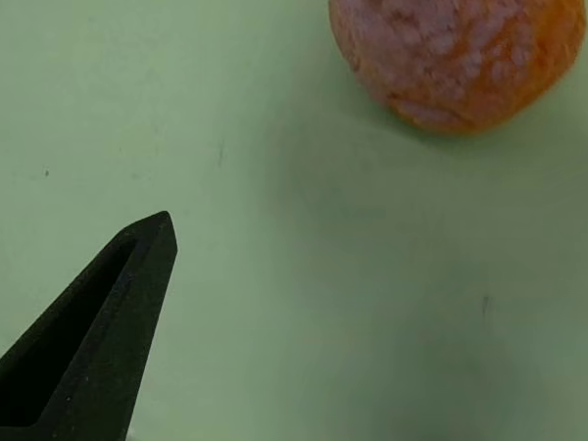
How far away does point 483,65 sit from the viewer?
165 millimetres

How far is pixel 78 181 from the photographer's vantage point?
269 mm

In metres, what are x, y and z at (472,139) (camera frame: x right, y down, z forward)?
(0.061, -0.027, 0.212)

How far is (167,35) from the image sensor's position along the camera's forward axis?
0.259m

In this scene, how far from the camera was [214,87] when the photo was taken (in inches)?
9.81

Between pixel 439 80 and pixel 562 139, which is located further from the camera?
pixel 562 139

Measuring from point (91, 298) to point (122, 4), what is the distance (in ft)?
0.652

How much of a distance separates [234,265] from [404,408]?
3.20 inches

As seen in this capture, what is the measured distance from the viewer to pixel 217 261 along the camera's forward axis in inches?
9.59

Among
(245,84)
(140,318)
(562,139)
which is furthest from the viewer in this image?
(245,84)

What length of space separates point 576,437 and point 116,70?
0.219 m

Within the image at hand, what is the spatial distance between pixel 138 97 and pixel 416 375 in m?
0.152

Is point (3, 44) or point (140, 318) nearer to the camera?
point (140, 318)

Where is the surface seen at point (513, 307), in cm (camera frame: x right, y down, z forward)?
(7.3, 2.9, 20.3)

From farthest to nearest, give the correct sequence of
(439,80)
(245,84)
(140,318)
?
(245,84) > (439,80) > (140,318)

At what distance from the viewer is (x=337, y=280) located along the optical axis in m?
0.226

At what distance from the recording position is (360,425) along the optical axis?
0.219 metres

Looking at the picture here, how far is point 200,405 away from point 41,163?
121 millimetres

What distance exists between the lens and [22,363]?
3.34 inches

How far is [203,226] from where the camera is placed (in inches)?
9.71

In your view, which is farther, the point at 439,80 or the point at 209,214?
the point at 209,214

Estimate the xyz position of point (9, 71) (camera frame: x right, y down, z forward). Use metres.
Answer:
(-0.119, -0.062, 0.286)

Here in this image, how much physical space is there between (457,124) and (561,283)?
2.47 inches
